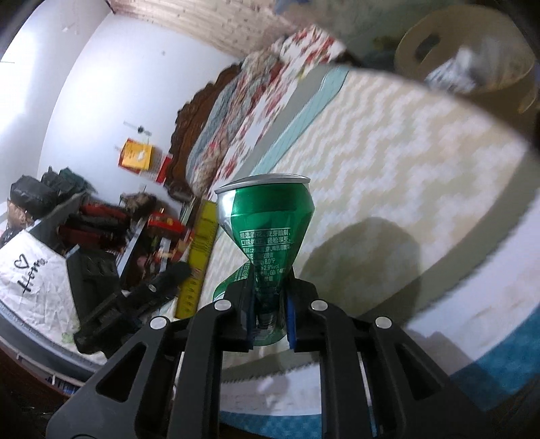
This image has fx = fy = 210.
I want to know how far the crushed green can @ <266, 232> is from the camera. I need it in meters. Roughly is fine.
Depth: 0.09 metres.

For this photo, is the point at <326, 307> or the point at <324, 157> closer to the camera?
Pretty sure it's the point at <326, 307>.

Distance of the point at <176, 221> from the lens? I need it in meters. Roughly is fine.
The depth is 2.27 metres.

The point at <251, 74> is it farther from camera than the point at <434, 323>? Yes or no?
yes

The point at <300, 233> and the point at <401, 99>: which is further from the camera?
My answer is the point at <401, 99>.

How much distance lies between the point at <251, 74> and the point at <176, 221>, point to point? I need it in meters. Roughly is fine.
About 1.76 metres, straight-line.

